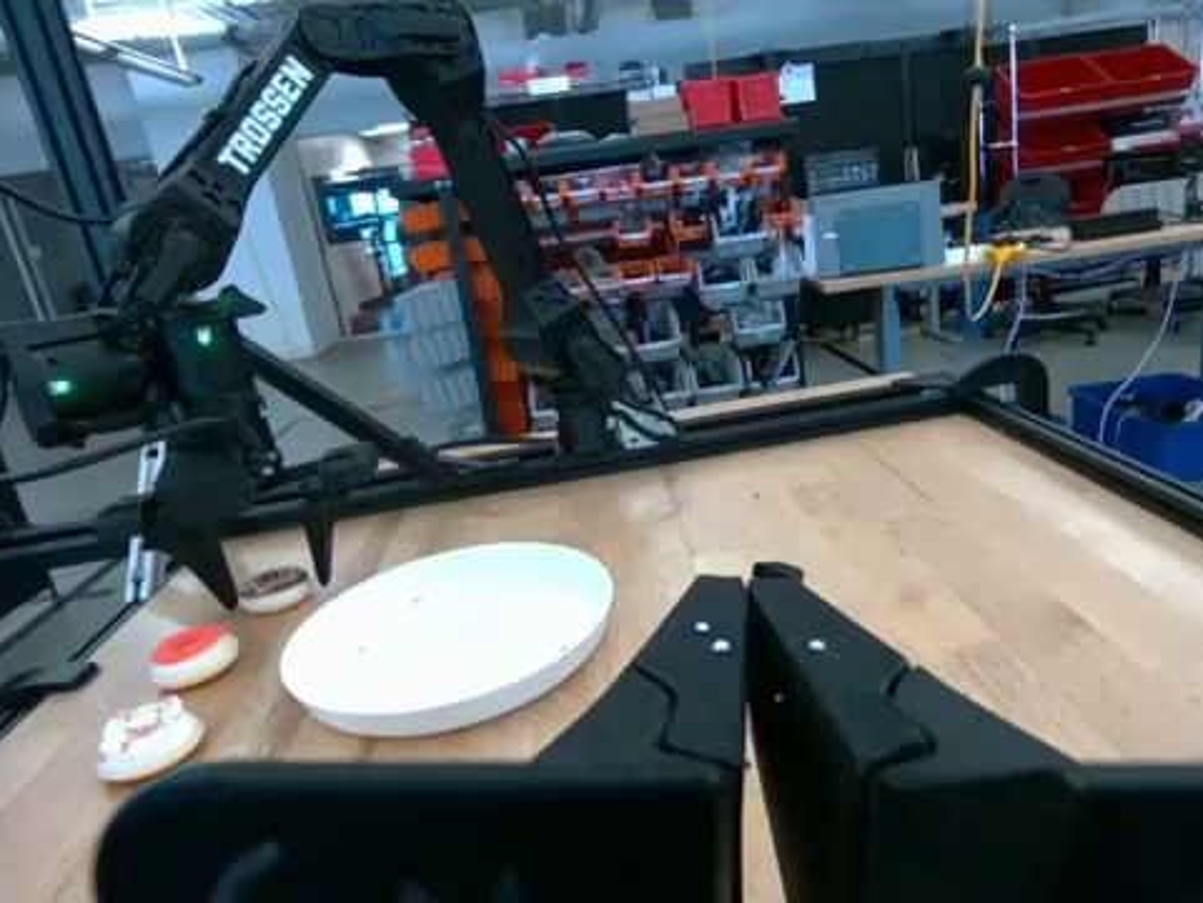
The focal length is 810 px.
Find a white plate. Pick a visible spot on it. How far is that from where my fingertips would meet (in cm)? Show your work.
Where the fingertips would meet: at (740, 591), depth ≈ 10.9 cm
White plate: at (467, 628), depth ≈ 49.7 cm
Ahead = object depth − fingertip depth = 49.7 − 10.9 = 38.8 cm
Right of the fingertips ≈ -13.0 cm
Down from the fingertips ≈ 8.9 cm
Total distance = √(ahead² + right² + down²) = √(38.8² + (-13.0)² + 8.9²) = 41.9 cm
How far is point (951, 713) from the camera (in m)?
0.066
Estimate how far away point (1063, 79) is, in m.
3.431
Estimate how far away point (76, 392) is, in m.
0.477
